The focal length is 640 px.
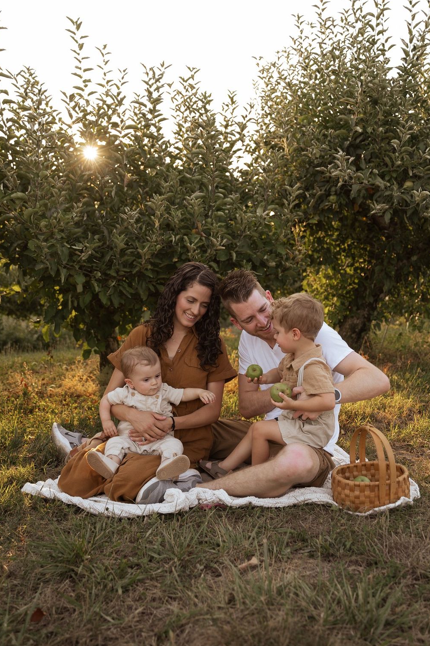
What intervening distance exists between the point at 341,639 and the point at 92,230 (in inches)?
146

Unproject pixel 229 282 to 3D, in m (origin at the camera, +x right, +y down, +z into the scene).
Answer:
(0.10, -0.27, 4.25)

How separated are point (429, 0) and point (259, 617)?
18.5 ft

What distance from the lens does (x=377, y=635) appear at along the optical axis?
2431 millimetres

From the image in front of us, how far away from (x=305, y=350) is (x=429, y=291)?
14.0 feet

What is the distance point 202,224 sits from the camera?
5222 millimetres

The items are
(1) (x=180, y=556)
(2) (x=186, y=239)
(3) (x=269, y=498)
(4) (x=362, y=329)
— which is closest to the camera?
(1) (x=180, y=556)

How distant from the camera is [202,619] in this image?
8.51 feet

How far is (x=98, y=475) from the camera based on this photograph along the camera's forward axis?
406 cm

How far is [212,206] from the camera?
5.37 m

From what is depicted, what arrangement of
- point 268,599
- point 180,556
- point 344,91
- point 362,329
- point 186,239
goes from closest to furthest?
point 268,599 → point 180,556 → point 186,239 → point 344,91 → point 362,329

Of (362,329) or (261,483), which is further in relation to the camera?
(362,329)

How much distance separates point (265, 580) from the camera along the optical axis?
2.79m

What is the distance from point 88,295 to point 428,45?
3868mm

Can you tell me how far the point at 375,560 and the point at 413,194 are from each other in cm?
367

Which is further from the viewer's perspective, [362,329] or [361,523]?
[362,329]

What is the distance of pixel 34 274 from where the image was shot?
516cm

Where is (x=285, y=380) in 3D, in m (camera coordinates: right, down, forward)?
(0.44, 0.36, 4.01)

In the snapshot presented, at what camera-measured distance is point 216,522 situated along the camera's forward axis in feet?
11.6

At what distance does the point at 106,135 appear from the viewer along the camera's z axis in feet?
17.3

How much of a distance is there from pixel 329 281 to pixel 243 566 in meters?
5.00

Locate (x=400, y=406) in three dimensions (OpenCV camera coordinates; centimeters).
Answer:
(173, 78, 594)

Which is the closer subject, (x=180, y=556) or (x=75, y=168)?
(x=180, y=556)
